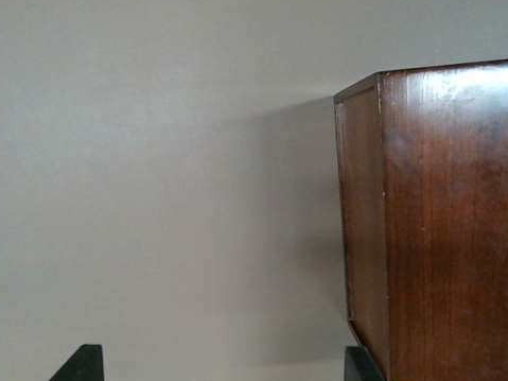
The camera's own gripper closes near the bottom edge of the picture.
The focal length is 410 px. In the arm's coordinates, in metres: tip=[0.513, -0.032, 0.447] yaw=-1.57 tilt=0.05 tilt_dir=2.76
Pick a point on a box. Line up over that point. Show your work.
Box: at (479, 230)
Spot straight below the gripper: (248, 213)
Gap right in the picture ≈ 0.230 m
Gap up in the picture ≈ 0.008 m (as if seen from straight overhead; perspective puts the point's pixel below the landing spot)
Picture right, in the arm's axes = (cos(yaw), sin(yaw)) = (cos(-1.57), sin(-1.57)) = (0.001, -1.000)
Picture up, in the arm's axes = (-sin(yaw), cos(yaw)) = (1.000, 0.001)
Move = gap right × picture right + gap up × picture up = 0.230 × (0.001, -1.000) + 0.008 × (1.000, 0.001) = (0.008, -0.230) m
New position = tip + move = (0.513, -0.032) + (0.008, -0.230) = (0.521, -0.262) m
Length of the move = √(0.008² + (-0.230)²) = 0.230 m
Lined up already (within 0.02 m)? 0.230 ≥ 0.02, so no
